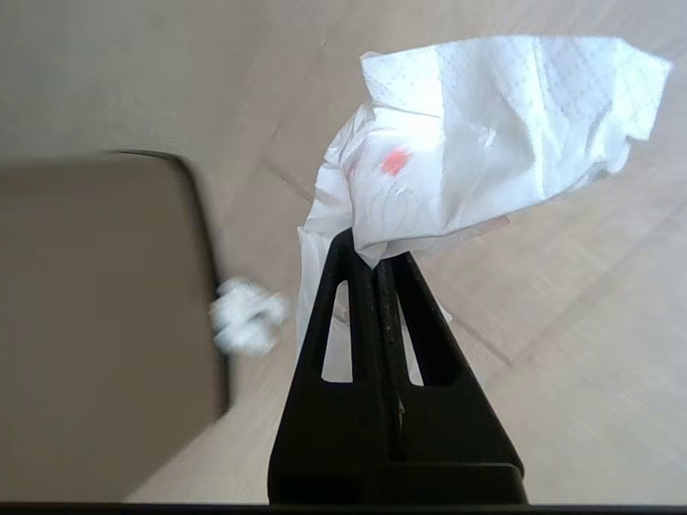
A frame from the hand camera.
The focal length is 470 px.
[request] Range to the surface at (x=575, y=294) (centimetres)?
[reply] roughly 24.6cm
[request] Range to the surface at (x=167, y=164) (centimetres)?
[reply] roughly 33.6cm
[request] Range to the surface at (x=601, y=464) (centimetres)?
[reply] roughly 26.2cm
